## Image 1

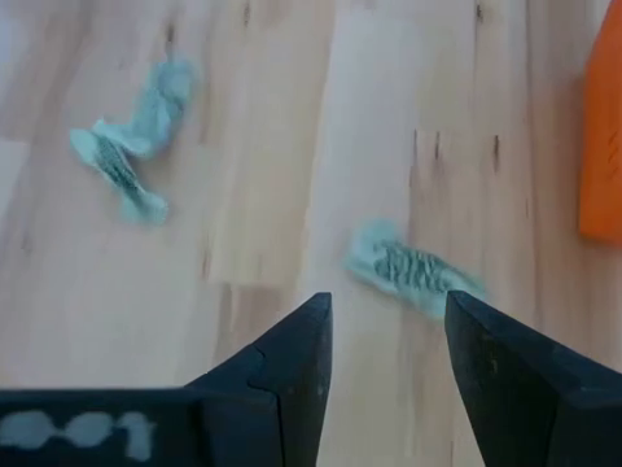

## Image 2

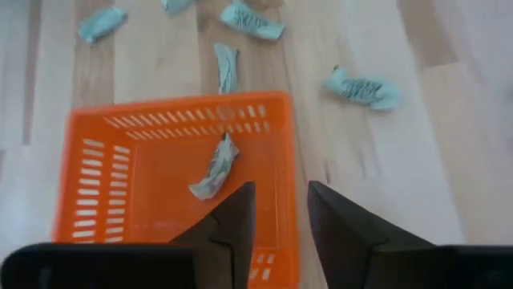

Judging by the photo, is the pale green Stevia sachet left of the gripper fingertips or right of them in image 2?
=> Left
